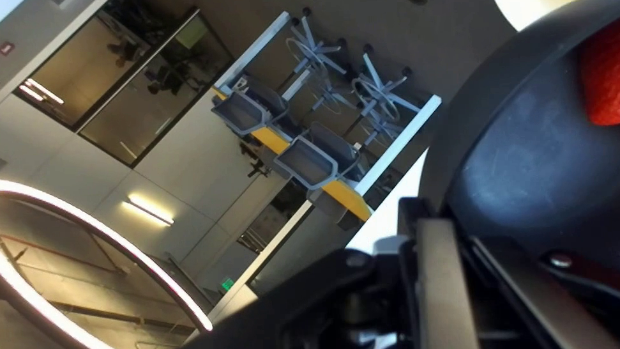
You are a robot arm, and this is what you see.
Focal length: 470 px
### Please tell me the depth of the surface at column 388, row 181 as seen from the camera.
4.0 m

### the tilted bowl @ column 520, row 166 further from lens than the surface at column 153, row 222
Write 1 for yes and 0 for no.
0

### What's the range from the camera to the surface at column 181, row 98?
6.7 m

